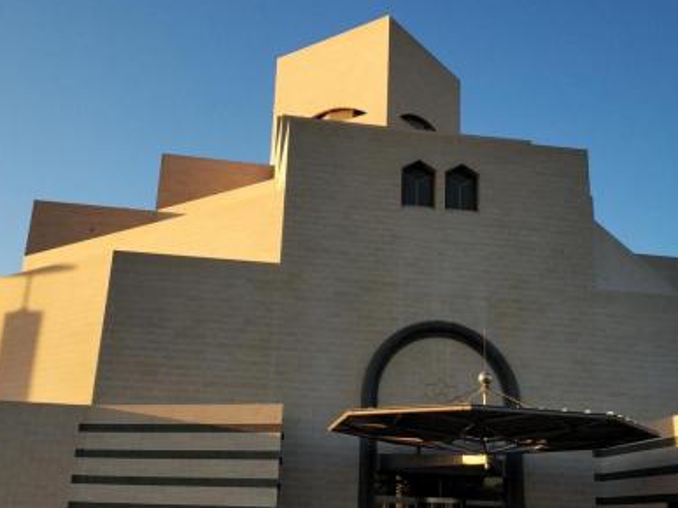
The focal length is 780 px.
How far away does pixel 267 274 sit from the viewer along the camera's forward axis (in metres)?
37.0

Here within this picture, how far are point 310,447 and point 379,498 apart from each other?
12.7ft

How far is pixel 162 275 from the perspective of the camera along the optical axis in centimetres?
3677

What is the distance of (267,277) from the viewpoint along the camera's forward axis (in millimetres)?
36941

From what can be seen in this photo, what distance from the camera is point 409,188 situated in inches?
1581

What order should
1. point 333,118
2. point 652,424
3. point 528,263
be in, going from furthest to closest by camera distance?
point 333,118 → point 528,263 → point 652,424

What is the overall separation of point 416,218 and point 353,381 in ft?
29.1

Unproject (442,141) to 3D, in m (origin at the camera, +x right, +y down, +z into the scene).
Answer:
(5.47, -5.98, 40.79)

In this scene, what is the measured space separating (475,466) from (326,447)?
6.63 meters

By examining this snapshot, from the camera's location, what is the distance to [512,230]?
129 ft

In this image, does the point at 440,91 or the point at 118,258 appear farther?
the point at 440,91

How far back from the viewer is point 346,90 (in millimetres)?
49722

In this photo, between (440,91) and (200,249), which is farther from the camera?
(440,91)

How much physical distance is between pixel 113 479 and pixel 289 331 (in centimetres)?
984

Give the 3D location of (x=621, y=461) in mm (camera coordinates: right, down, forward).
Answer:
(12488, 9183, 34122)

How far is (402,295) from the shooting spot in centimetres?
3746

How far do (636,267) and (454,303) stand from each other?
1449 cm

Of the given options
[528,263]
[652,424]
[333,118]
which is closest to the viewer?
[652,424]

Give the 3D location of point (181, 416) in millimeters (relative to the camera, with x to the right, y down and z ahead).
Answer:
(-6797, 6987, 33798)

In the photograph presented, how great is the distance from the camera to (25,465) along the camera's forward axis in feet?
109

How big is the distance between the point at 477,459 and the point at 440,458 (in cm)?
320

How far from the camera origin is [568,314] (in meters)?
37.8

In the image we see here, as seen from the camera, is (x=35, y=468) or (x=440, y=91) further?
(x=440, y=91)
